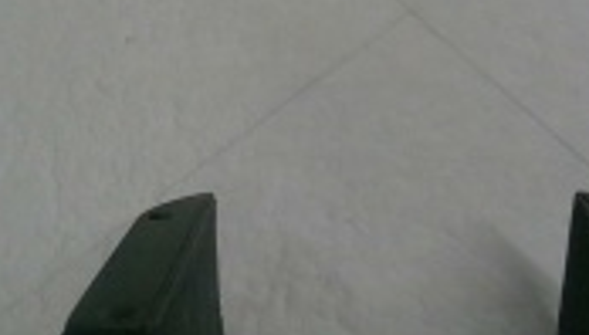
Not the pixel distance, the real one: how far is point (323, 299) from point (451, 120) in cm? roughly 3.9 cm
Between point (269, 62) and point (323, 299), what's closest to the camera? point (323, 299)
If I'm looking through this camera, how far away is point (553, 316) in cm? roughly 11.1 cm
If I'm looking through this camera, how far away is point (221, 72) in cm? roughly 13.2 cm
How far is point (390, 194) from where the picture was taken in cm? roughly 12.0 cm
